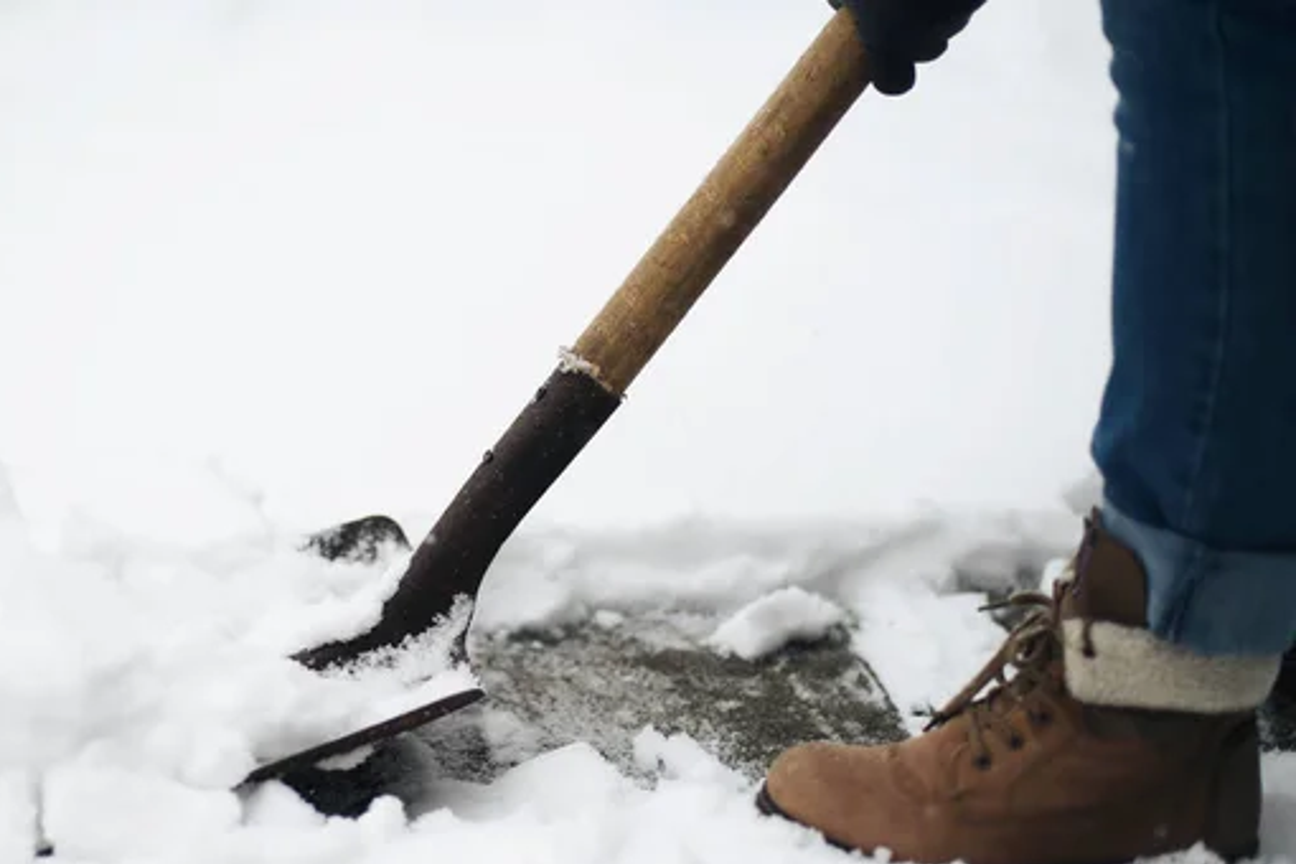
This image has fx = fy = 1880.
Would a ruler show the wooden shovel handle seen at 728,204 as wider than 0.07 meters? no
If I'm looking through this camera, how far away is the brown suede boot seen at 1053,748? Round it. Maybe 1.01 meters.
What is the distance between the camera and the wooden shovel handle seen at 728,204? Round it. Approximately 1.12 meters.
